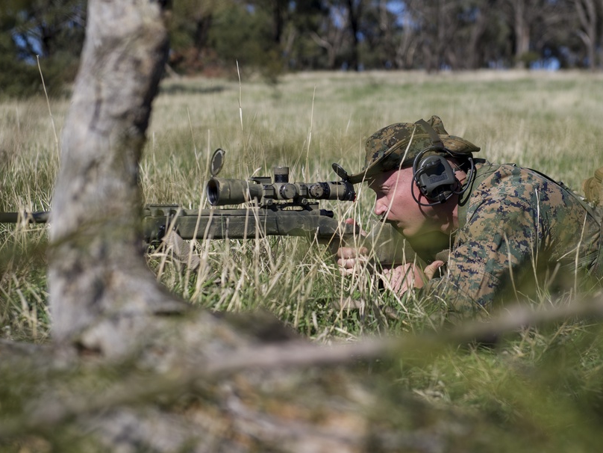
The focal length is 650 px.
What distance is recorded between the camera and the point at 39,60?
3.42 metres

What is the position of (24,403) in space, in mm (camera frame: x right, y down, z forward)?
(-642, 409, 1542)

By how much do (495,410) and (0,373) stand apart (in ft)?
5.12

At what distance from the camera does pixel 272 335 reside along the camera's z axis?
156 cm

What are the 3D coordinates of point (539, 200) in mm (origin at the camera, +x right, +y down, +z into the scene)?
(1188, -128, 3208)

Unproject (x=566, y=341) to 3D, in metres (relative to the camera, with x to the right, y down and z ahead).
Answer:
(1.14, 0.50, 2.78)

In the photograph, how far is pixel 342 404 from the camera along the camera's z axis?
1.41 metres

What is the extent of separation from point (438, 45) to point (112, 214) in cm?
5920

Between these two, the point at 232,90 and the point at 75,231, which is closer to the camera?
the point at 75,231

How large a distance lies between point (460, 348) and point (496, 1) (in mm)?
59931

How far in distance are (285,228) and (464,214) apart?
0.92m

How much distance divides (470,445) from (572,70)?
144ft

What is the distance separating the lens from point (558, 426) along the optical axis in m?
1.75

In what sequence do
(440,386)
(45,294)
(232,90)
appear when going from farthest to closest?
(232,90) > (45,294) > (440,386)

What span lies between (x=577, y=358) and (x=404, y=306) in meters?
0.85

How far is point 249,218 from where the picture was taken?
3142 millimetres

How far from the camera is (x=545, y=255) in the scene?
10.9 ft

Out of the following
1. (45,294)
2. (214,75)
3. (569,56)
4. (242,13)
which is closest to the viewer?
(45,294)

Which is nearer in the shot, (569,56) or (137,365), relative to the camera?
(137,365)

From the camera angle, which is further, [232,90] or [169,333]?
[232,90]

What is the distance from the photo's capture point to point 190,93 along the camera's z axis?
2326 cm

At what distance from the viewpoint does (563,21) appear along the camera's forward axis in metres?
65.4

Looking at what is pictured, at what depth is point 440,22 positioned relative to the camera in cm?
5576
